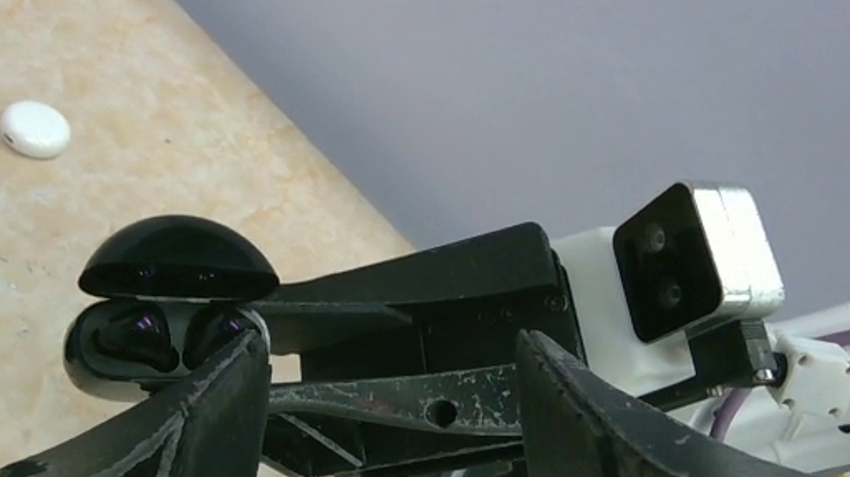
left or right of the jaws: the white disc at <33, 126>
Left, judging by the image.
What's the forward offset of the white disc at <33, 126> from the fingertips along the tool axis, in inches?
About 12.1 in along the axis.
